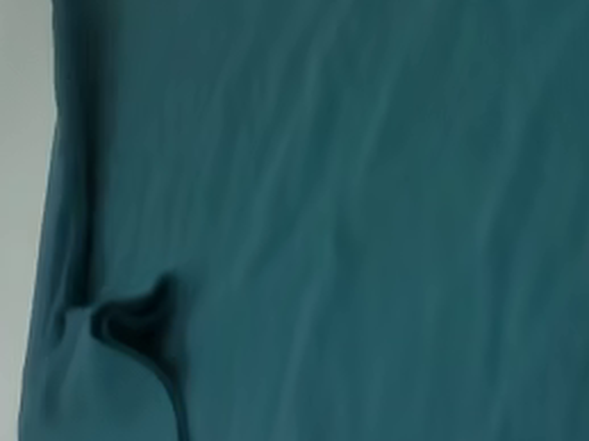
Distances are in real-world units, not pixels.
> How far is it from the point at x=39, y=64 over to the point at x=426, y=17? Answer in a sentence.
Taking depth into account, the point at x=39, y=64 and the point at x=426, y=17 are 40.7 centimetres apart.
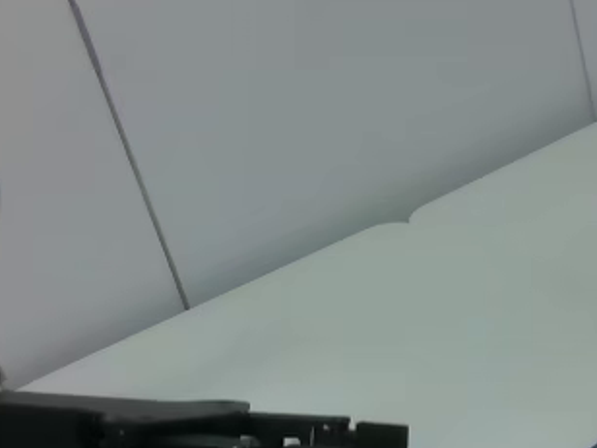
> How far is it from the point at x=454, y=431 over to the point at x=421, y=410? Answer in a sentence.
Taking depth into account, the point at x=454, y=431 and the point at x=421, y=410 are 3.5 centimetres apart.
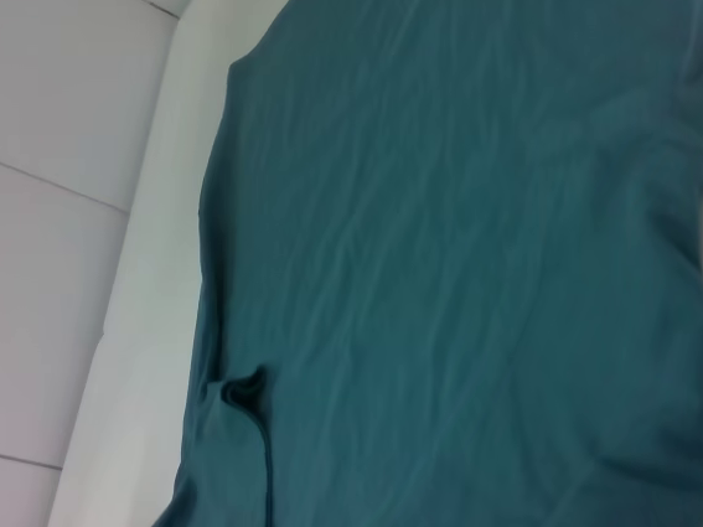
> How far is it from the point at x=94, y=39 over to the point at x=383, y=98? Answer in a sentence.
Taking depth into account, the point at x=94, y=39 and the point at x=383, y=98 are 86.1 centimetres apart.
